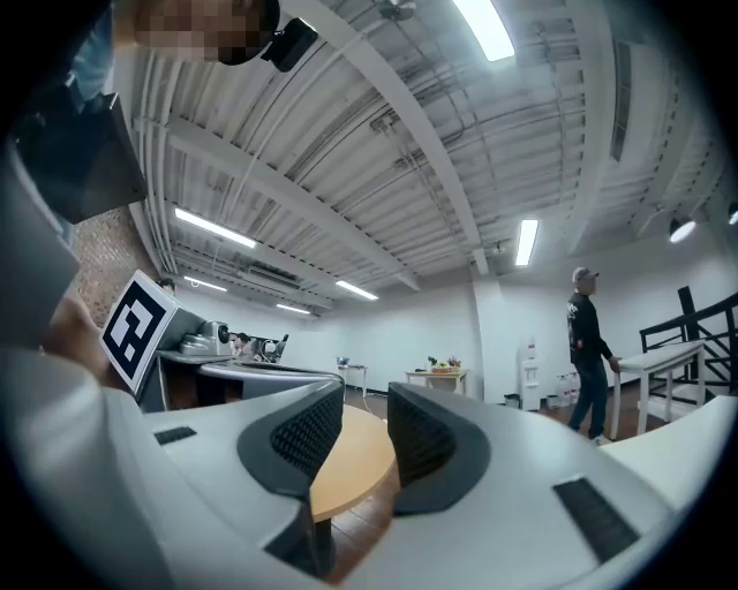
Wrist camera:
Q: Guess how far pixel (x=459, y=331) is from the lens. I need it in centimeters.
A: 339 centimeters
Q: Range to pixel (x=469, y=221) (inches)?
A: 75 inches
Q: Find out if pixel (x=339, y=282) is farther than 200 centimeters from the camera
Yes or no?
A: Yes
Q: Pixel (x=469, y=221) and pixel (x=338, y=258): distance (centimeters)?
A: 252 centimeters
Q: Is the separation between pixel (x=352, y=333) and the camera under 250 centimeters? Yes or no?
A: No
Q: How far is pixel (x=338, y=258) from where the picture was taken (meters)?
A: 3.56 meters
